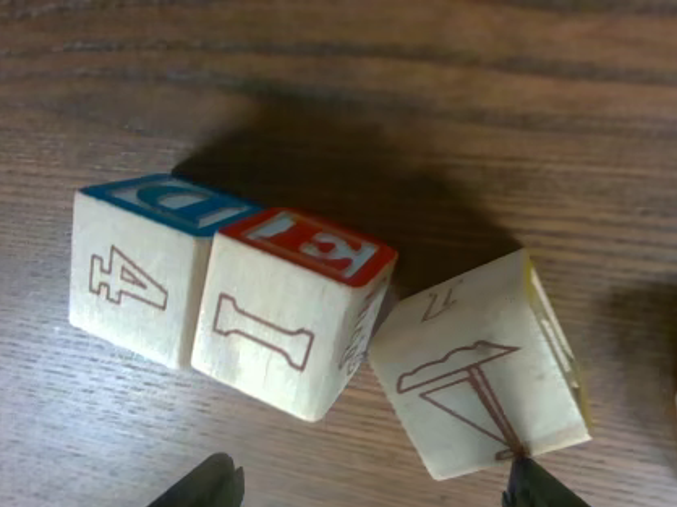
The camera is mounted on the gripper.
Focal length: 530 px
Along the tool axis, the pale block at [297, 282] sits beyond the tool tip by 15 mm.
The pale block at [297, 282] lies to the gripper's left.
